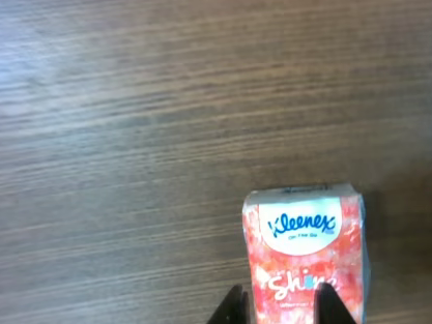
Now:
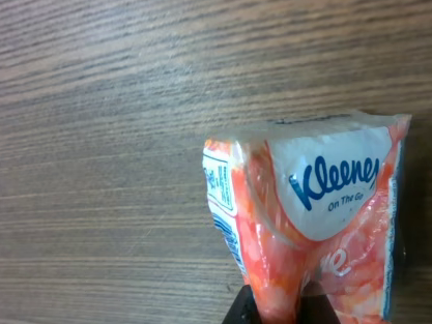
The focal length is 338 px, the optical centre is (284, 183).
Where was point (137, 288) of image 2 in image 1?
[166, 295]
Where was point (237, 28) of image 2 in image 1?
[266, 81]
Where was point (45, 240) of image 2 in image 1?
[58, 268]
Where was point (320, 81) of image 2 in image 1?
[328, 120]
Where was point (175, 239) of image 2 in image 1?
[207, 246]
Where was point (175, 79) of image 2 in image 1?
[211, 117]
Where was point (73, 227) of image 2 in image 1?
[95, 250]
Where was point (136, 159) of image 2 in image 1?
[170, 183]
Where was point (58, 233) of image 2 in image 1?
[76, 258]
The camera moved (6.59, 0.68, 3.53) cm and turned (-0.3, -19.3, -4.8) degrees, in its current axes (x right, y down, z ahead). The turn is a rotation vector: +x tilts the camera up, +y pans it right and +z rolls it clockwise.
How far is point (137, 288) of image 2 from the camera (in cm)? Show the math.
In image 1: (166, 295)
Lens distortion: small
With the camera's turn undone = (166, 295) rotated by (0.3, 19.3, 4.8) degrees = (276, 281)
Disparity in x = 276 - 137 = 139 px
Pixels from centre = 276 - 284 = -8 px
Depth = (focal length · move right - pixels from centre · move ahead) / disparity = (338 · 6.59 - (-8) · 3.53) / 139 = (2227.42 - (-28.24)) / 139 = 2255.66 / 139 = 16.2 cm
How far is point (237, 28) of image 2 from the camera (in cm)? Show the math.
In image 1: (266, 81)
Lens distortion: small
With the camera's turn undone = (266, 81) rotated by (0.3, 19.3, 4.8) degrees = (392, 78)
Disparity in x = 392 - 237 = 155 px
Pixels from centre = 392 - 284 = 108 px
Depth = (focal length · move right - pixels from centre · move ahead) / disparity = (338 · 6.59 - 108 · 3.53) / 155 = (2227.42 - 381.24) / 155 = 1846.18 / 155 = 11.9 cm
